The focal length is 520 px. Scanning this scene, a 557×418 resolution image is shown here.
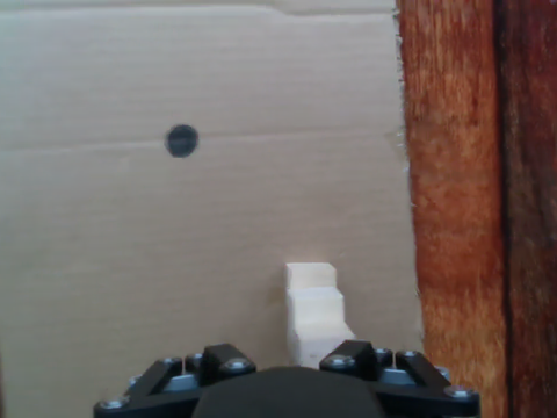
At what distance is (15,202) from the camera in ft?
1.139

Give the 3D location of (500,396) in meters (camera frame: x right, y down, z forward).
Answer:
(0.168, 0.142, 0.394)

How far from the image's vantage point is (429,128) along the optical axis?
377mm

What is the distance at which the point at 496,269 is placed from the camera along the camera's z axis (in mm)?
387

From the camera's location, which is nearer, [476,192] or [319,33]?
[319,33]

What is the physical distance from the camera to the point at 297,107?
359mm

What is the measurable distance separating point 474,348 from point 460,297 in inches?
1.59

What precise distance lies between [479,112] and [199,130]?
20.3 cm

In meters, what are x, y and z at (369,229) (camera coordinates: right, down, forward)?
(0.065, 0.014, 0.370)

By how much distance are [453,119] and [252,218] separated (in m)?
0.163

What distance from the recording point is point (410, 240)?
0.375 m

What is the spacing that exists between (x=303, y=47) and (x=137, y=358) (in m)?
0.239

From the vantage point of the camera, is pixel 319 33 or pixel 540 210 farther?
pixel 540 210

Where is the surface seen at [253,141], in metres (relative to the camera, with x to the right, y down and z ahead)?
(-0.017, -0.046, 0.358)

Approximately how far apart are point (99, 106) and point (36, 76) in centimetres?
4.3

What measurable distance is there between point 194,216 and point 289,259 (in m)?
0.072

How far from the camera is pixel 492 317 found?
389mm

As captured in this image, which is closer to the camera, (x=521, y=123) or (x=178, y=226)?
(x=178, y=226)

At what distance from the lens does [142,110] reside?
0.350 m

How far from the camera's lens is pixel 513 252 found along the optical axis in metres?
0.388

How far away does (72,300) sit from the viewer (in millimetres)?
354
